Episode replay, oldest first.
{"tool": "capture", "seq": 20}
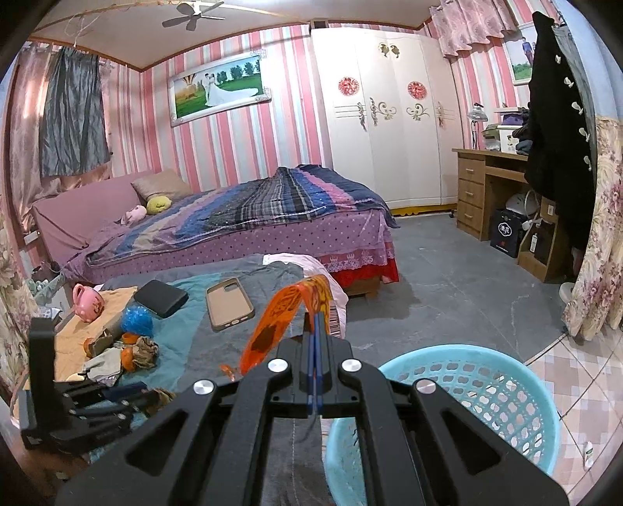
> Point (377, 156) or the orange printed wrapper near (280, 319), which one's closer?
the orange printed wrapper near (280, 319)
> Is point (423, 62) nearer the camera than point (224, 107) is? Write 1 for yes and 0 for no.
1
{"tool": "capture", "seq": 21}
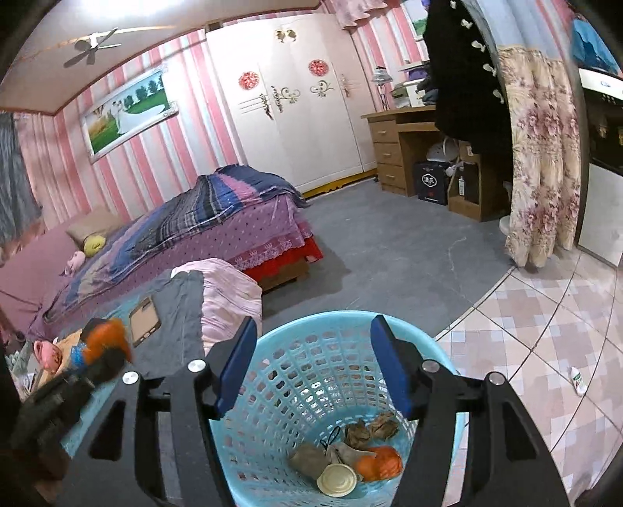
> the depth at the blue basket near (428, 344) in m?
0.21m
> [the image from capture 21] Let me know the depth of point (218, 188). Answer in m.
1.39m
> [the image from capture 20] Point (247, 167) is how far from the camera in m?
2.71m
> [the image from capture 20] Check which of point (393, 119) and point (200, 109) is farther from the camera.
point (200, 109)
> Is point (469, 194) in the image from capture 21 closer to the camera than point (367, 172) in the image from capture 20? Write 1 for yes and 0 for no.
1
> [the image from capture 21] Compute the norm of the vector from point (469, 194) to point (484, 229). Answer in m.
0.27m
